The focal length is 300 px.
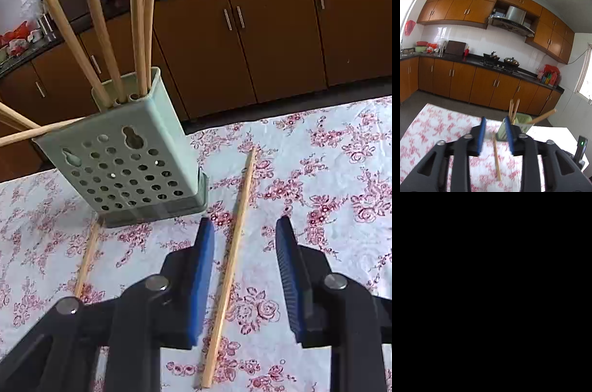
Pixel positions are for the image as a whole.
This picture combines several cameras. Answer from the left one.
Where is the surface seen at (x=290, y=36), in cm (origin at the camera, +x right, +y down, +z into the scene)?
(41.9, -73.2, 117.1)

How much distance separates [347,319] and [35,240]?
41.9 cm

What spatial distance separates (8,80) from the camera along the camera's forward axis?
1.46m

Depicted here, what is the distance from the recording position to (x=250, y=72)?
134.4 cm

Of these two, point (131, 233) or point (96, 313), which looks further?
point (131, 233)

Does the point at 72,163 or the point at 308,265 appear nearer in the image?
the point at 308,265

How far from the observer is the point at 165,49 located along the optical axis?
1.29m

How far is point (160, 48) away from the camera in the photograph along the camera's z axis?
1.29 metres

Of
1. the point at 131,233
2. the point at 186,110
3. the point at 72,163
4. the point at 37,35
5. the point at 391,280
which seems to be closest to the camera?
the point at 391,280

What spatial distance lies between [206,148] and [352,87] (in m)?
1.38

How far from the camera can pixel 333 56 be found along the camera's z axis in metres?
1.21

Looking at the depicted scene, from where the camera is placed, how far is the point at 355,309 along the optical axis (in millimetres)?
65

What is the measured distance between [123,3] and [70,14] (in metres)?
0.70

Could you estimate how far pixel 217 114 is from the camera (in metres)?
1.60

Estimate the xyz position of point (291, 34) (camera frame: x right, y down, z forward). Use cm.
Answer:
(42.4, -73.9, 116.3)

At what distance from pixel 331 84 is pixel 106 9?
124.6cm

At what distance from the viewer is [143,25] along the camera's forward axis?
0.16 metres

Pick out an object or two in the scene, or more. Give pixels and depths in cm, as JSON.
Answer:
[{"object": "loose chopstick", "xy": [231, 265], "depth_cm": 25.4}]
